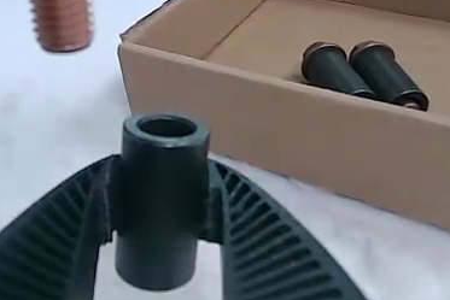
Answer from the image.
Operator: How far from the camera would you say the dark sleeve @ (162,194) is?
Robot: Estimated at 4.6 inches.
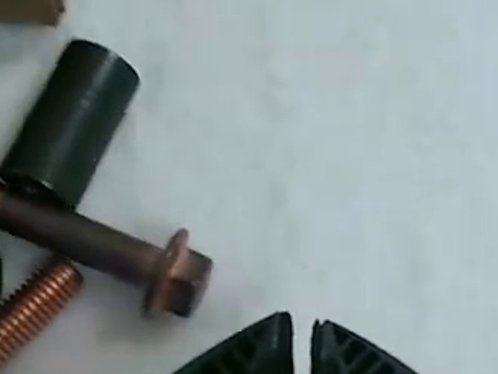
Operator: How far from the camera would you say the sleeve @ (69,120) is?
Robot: Estimated at 5.5 inches.
